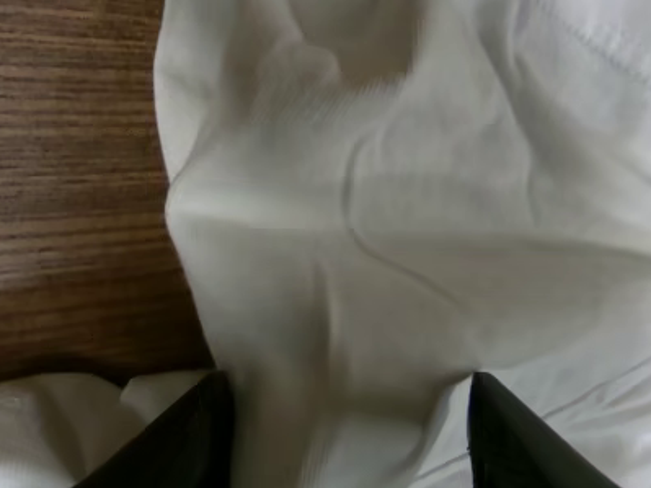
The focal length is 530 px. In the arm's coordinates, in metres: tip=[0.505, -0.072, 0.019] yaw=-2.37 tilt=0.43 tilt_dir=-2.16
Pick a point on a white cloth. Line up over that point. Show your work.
White cloth: at (446, 222)
Spot straight below the gripper: (309, 334)
Offset right in the picture ≈ 0.036 m
Offset up in the picture ≈ 0.018 m
Picture right, in the arm's axes = (cos(yaw), sin(yaw)) = (cos(-2.37), sin(-2.37)) = (-0.717, -0.697)
Picture up, in the arm's axes = (-sin(yaw), cos(yaw)) = (0.697, -0.717)
Move = offset right × picture right + offset up × picture up = 0.036 × (-0.717, -0.697) + 0.018 × (0.697, -0.717) = (-0.013, -0.038) m
New position = tip + move = (0.505, -0.072) + (-0.013, -0.038) = (0.492, -0.110) m
Distance to move = √((-0.013)² + (-0.038)²) = 0.040 m
Lined up already (within 0.02 m)? 0.040 ≥ 0.02, so no
